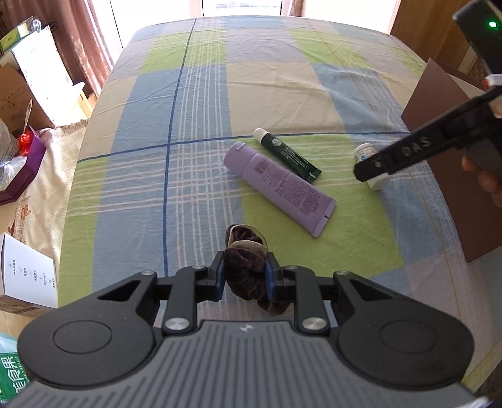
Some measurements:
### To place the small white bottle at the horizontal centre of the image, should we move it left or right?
Left.

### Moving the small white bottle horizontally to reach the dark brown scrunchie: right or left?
Left.

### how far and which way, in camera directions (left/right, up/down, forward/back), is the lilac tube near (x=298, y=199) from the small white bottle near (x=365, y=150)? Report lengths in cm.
8.2 cm to the left, 5.3 cm down and 2.2 cm back.

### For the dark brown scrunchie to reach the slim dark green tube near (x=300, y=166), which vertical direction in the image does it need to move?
Up.

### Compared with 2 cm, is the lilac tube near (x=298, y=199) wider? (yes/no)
Yes.

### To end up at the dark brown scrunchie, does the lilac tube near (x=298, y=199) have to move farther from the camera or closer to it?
Closer.

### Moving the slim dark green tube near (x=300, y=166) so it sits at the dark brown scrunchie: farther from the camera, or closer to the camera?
Closer.

